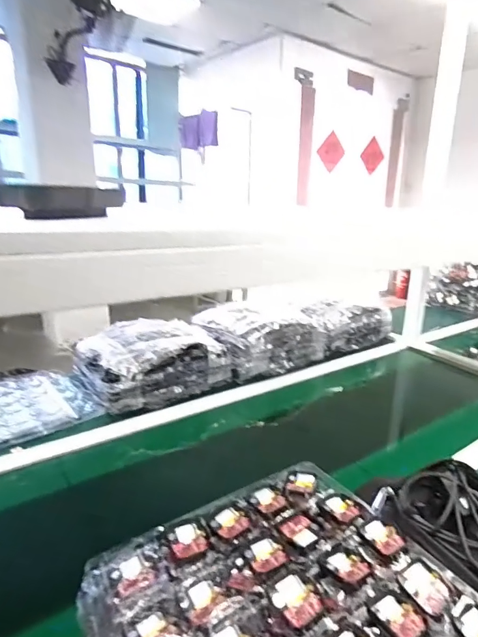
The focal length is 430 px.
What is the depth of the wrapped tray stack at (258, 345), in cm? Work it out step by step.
Edge pixels: (191, 319), (324, 357)
Physical size ≈ 37.6 cm
Size in pixels = sqrt((324 - 191)^2 + (357 - 319)^2) = 138 px
Depth = focal length * physical size / size in pixels = 430 * 37.6 / 138 = 117.2 cm
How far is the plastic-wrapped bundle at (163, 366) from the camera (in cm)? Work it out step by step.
Edge pixels: (78, 378), (229, 353)
Physical size ≈ 35.4 cm
Size in pixels = sqrt((229 - 78)^2 + (378 - 353)^2) = 153 px
Depth = focal length * physical size / size in pixels = 430 * 35.4 / 153 = 99.5 cm
